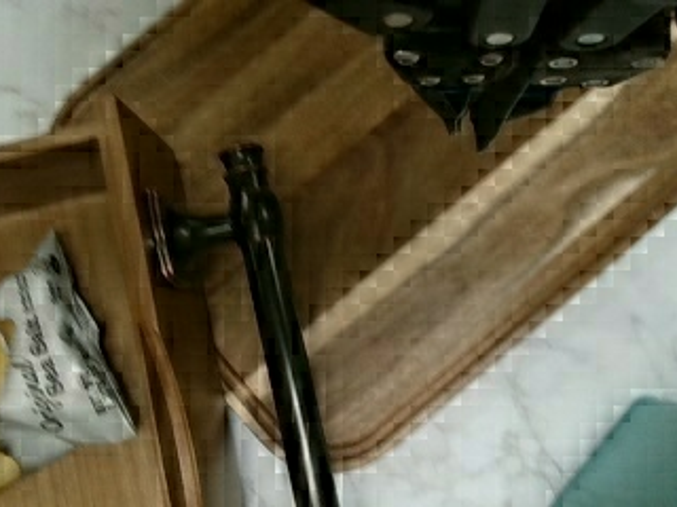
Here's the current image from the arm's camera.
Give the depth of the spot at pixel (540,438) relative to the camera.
Looks like 398 mm.
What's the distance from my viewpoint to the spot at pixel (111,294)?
I'd say 397 mm.
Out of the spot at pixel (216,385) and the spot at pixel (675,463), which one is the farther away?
The farther one is the spot at pixel (216,385).
